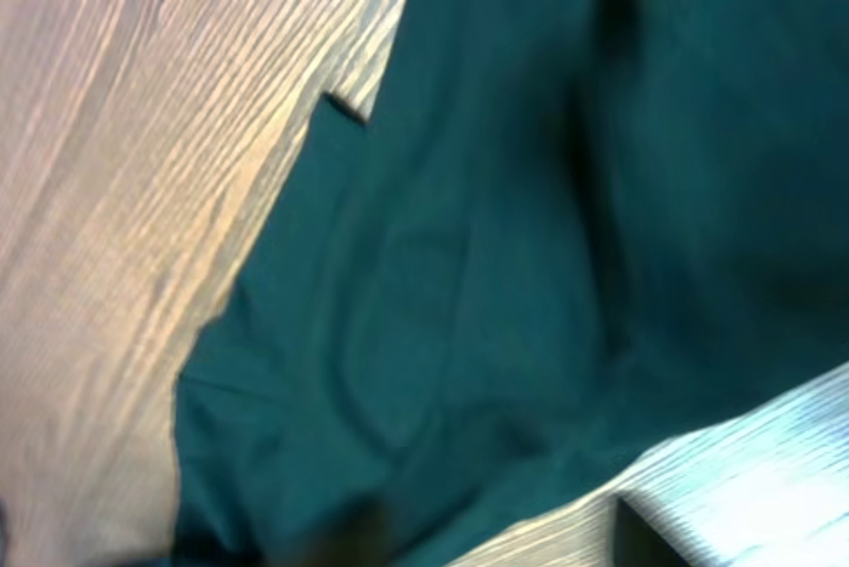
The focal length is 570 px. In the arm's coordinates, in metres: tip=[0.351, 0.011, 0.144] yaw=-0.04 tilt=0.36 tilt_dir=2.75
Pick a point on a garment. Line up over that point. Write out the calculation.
Garment: at (630, 220)
Where the gripper would land: (617, 295)
Offset right in the image ≈ 0.002 m
Offset up in the image ≈ 0.029 m
Image right, in the arm's axes = (cos(yaw), sin(yaw)) = (cos(-0.04), sin(-0.04)) = (0.999, -0.040)
Image up, in the arm's axes = (-sin(yaw), cos(yaw)) = (0.040, 0.999)
Move = offset right × image right + offset up × image up = 0.002 × (0.999, -0.040) + 0.029 × (0.040, 0.999) = (0.003, 0.029) m
Target = tip + move = (0.351, 0.011) + (0.003, 0.029) = (0.354, 0.040) m
Distance to move = √(0.003² + 0.029²) = 0.029 m
Lined up already (within 0.02 m)? 0.029 ≥ 0.02, so no
